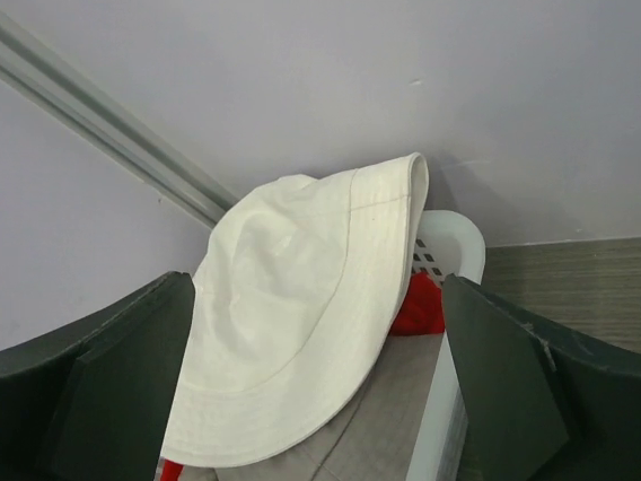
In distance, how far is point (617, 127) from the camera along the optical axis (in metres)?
0.227

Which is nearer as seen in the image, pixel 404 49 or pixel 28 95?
pixel 404 49

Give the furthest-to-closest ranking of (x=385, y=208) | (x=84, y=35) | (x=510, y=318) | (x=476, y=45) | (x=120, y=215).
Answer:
(x=120, y=215)
(x=84, y=35)
(x=385, y=208)
(x=476, y=45)
(x=510, y=318)

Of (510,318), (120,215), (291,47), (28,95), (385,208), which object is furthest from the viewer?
(120,215)

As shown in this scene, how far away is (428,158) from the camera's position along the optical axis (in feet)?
0.979

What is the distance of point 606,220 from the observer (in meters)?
0.291

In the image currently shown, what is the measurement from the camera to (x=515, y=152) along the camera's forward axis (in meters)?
0.267

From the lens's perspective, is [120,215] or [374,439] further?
[120,215]

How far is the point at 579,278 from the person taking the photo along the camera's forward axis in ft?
0.996

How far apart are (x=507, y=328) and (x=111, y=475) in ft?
0.303

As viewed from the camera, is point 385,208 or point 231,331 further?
point 231,331

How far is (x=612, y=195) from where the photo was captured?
0.270 meters

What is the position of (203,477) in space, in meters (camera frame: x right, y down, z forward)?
(-0.086, 0.173, 0.327)

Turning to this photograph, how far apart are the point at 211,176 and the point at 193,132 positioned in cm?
6.2

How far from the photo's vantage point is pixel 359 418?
26.9 centimetres

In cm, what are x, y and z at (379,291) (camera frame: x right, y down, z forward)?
(3.6, 3.1, 27.1)

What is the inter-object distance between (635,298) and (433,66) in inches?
7.64

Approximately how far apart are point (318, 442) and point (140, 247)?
23.7cm

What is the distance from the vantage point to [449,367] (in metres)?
0.221

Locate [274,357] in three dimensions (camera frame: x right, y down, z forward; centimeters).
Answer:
(-3.1, 8.0, 30.8)

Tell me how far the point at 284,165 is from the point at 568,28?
225 mm

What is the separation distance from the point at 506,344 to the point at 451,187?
0.230 m

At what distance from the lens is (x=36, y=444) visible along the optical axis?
0.070 meters
